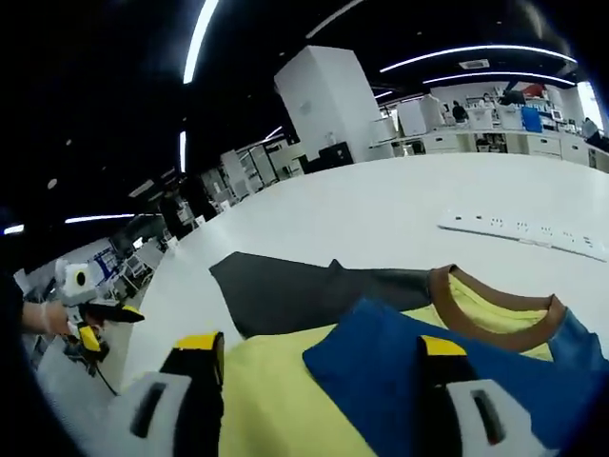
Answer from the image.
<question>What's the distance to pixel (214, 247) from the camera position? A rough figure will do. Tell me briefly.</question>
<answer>Seen from the camera, pixel (214, 247) lies at a depth of 0.6 meters.</answer>
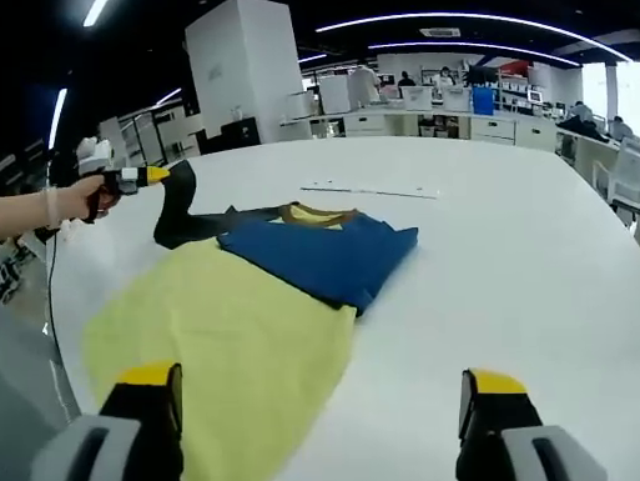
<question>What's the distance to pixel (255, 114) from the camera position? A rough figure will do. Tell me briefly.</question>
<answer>Seen from the camera, pixel (255, 114) lies at a depth of 2.5 meters.</answer>
